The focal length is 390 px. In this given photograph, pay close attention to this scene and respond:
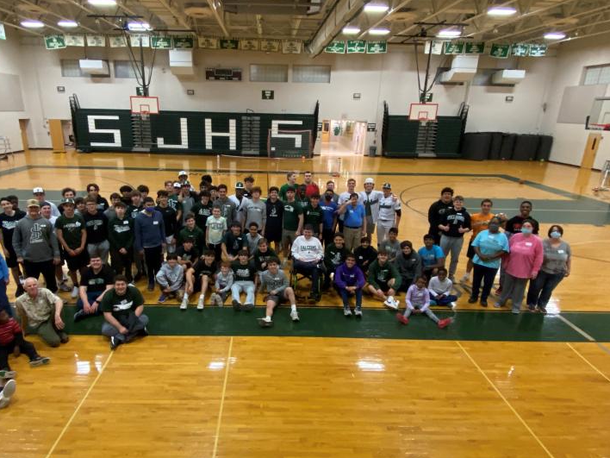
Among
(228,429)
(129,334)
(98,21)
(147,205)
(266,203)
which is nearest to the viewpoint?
(228,429)

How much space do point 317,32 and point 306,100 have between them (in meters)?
5.06

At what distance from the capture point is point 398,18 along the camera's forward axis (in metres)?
17.2

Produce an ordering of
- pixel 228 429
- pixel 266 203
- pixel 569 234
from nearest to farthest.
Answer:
pixel 228 429
pixel 266 203
pixel 569 234

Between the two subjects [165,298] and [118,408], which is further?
[165,298]

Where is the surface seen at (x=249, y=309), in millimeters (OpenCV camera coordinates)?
(-974, 1384, 6645)

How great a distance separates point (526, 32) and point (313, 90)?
1162 cm

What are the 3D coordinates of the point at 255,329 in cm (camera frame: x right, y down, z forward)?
(-80, 160, 611)

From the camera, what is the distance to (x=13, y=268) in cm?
648

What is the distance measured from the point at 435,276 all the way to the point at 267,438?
4318 mm

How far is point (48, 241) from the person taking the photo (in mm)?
5996

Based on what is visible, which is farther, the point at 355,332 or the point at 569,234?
the point at 569,234

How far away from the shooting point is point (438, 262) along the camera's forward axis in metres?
7.36

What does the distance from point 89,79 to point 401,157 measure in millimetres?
20901

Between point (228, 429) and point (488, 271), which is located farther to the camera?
point (488, 271)

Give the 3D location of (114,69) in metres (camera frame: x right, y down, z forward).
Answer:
(-12.30, -10.21, 24.37)

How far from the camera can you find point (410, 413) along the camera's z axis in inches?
183

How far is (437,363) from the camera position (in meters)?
5.65

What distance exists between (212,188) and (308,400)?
15.4 feet

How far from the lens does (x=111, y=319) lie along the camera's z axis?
18.0ft

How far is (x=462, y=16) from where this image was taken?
63.4ft

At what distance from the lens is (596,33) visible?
70.5ft

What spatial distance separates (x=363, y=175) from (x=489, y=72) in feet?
45.1
